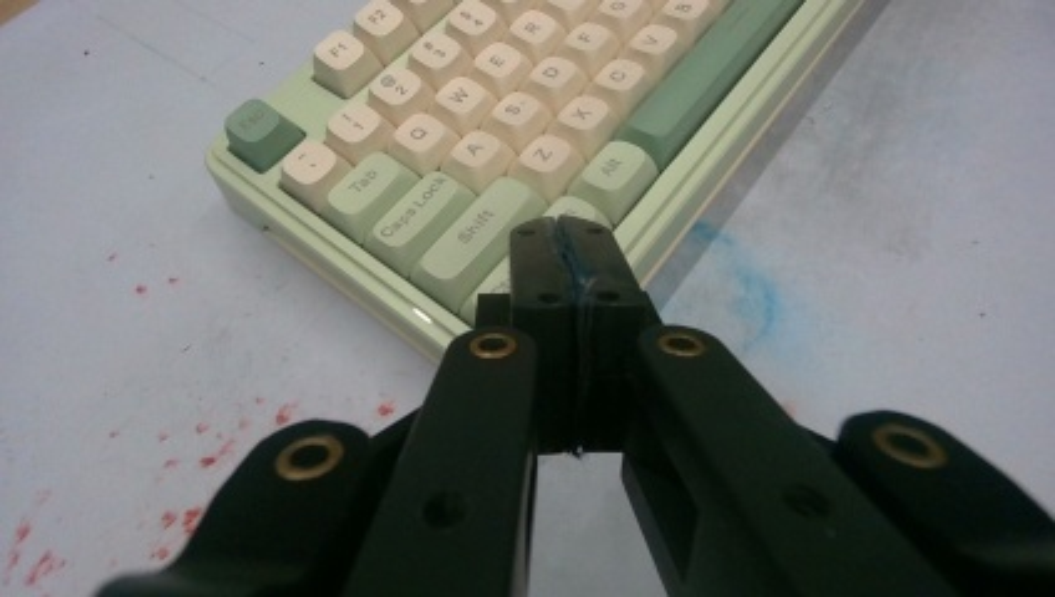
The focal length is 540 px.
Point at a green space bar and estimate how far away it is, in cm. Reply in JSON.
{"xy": [665, 120], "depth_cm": 15.8}
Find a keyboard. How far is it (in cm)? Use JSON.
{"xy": [471, 118], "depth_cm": 16.9}
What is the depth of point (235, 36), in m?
0.261
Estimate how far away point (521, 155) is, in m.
0.157
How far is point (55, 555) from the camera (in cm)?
15.0
